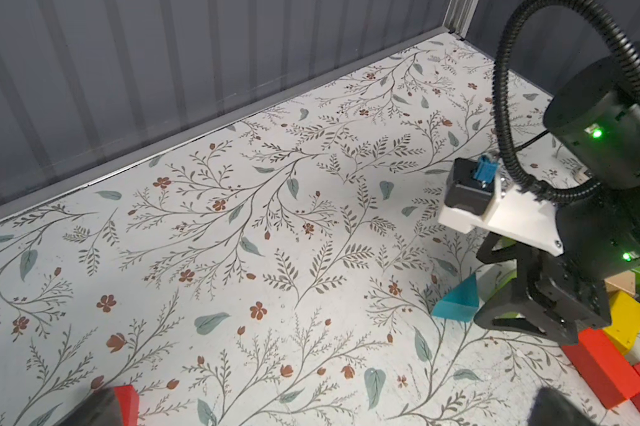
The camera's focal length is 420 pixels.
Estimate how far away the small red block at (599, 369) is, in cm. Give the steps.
True size ≈ 4.0 cm
Edge pixels: (585, 380), (621, 353)
Size in pixels = sqrt((621 - 585)^2 + (380 - 353)^2) = 45 px
Depth = focal length * true size / size in pixels = 420 * 4.0 / 45 = 37.3 cm
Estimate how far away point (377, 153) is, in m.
0.573
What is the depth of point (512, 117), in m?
0.661
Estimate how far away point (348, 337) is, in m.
0.400
